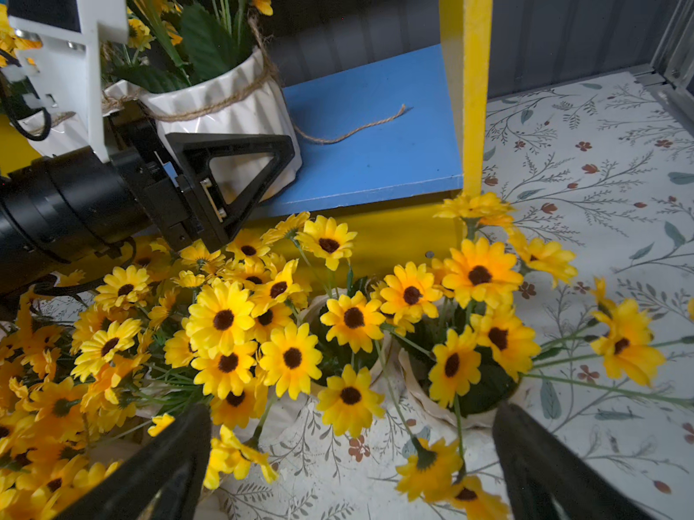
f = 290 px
<question>Is the sunflower located at (481, 277) sitting left or right of the fingertips?</question>
<answer>Right</answer>
<question>Along the approach axis only, how far from the fingertips to the blue board located at (397, 159)?</question>
<answer>~6.7 inches</answer>
<question>Looking at the wrist camera feed, what's the up/down separation between the blue board located at (397, 159) and the gripper's pointing line?</question>
<answer>1.9 inches up</answer>
